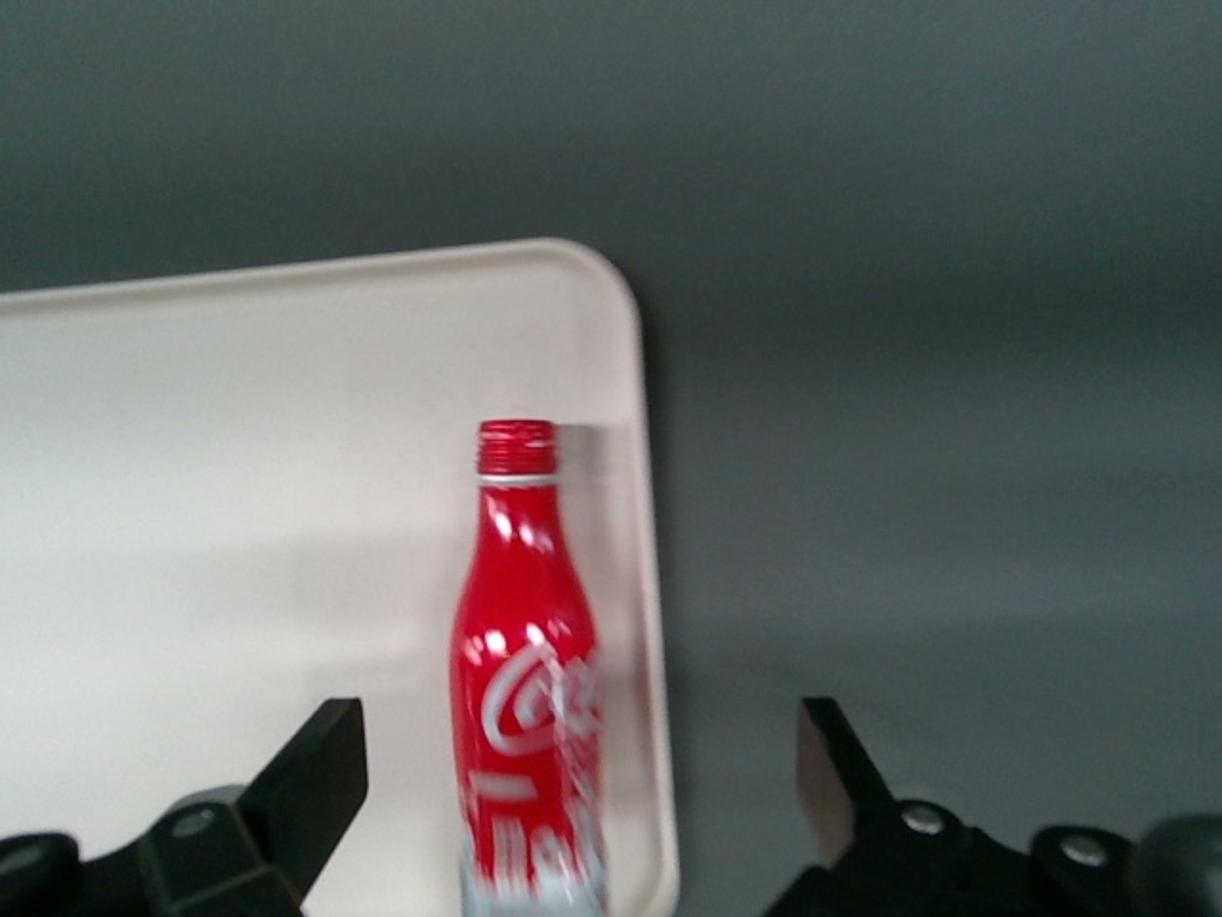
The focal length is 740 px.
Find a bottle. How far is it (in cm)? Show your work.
Position in the image: (527, 667)
Endpoints: (449, 670), (598, 667)
Apparent span = √((598 − 449)² + (670 − 667)²) = 149 px
Actual span ≈ 5.2 cm
Depth = focal length × actual span ÷ apparent span = 740 × 5.2 ÷ 149 = 25.8 cm
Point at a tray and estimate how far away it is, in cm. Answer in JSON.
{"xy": [228, 535], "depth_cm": 30.6}
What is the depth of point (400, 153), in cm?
30.0
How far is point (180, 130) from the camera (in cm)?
30.7
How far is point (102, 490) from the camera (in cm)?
31.1
